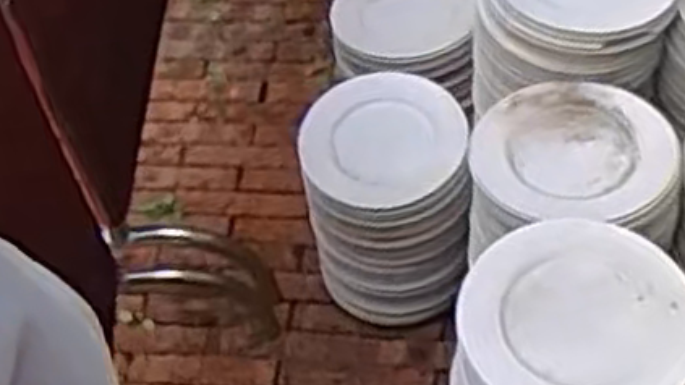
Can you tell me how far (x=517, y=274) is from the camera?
1143 millimetres

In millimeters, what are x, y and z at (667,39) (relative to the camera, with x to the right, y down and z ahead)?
(390, -183, 1360)

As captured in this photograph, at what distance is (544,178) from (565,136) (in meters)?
0.065

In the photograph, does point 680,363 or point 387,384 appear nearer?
point 680,363

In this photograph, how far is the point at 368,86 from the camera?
62.28 inches

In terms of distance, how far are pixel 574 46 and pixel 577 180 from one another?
0.630 feet

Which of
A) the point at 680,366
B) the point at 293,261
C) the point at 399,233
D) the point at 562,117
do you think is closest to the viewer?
the point at 680,366

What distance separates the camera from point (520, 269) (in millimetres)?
1145

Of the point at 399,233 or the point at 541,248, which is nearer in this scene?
the point at 541,248

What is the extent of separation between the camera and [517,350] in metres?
1.108

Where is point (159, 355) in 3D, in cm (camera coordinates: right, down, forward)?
(-26.9, 24.0, 170.0)

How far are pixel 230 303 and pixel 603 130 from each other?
0.695 meters

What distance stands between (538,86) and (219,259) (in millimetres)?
594

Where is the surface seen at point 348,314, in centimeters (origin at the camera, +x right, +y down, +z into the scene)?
(1.0, 18.2, 170.7)

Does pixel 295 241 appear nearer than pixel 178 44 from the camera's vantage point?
Yes

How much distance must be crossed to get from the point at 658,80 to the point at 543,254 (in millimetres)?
346

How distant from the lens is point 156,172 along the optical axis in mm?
1949

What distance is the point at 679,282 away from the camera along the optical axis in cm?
111.6

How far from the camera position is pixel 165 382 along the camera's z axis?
5.492ft

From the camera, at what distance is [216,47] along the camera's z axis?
2.109 meters

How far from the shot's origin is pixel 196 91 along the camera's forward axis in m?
2.034

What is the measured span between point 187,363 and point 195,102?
527 millimetres

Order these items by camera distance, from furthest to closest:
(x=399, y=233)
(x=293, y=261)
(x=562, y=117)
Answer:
1. (x=293, y=261)
2. (x=399, y=233)
3. (x=562, y=117)
